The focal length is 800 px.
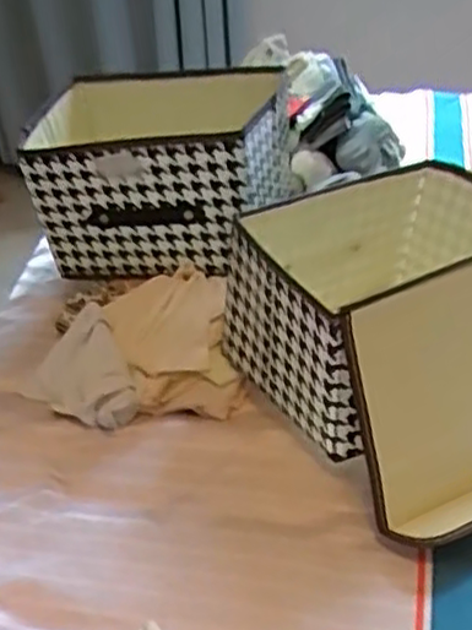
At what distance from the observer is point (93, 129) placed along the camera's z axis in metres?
1.04

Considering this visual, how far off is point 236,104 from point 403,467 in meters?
0.55

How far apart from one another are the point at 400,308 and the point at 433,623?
266 mm

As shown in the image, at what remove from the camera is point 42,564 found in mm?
707

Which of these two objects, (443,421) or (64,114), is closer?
(443,421)

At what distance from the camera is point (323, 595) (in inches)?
26.31

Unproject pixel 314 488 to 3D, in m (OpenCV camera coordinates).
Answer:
(0.075, 0.164, 0.754)

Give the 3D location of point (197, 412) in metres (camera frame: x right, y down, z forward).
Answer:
(-0.040, 0.102, 0.835)

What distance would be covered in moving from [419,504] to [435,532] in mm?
31

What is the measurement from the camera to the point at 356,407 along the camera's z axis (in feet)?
2.34

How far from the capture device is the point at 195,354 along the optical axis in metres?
0.84

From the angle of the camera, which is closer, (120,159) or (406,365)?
(406,365)

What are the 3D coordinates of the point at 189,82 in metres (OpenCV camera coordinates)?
(-0.058, -0.274, 1.004)

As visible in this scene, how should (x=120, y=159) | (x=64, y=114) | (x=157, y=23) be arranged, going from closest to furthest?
(x=120, y=159)
(x=64, y=114)
(x=157, y=23)

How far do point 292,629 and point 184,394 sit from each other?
10.95 inches

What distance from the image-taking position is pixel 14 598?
2.218ft

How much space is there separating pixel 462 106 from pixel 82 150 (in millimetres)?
734

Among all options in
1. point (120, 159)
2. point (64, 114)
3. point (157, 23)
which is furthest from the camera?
point (157, 23)

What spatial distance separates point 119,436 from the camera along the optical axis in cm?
80.4

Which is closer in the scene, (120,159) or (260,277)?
(260,277)

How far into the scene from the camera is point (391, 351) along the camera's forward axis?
708mm

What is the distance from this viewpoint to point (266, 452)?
2.589 feet

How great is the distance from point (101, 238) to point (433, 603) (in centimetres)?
51.5
